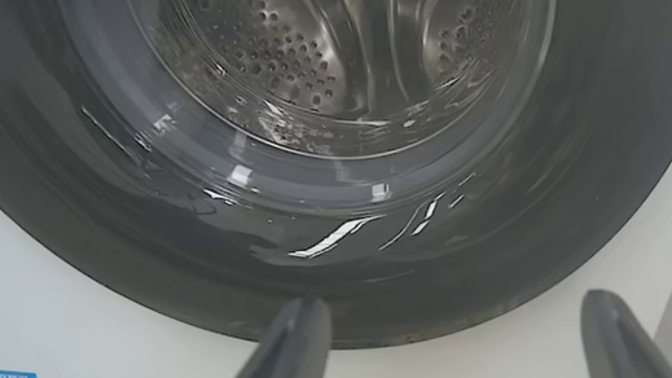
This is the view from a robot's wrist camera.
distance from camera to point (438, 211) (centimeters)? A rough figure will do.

42

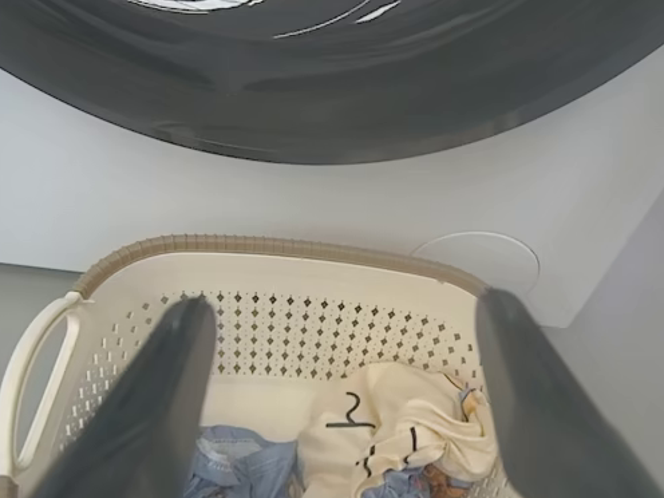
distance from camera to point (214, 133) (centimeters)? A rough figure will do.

36

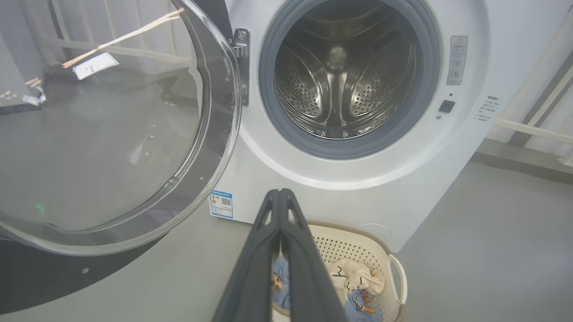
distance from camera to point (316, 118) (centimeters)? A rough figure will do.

48

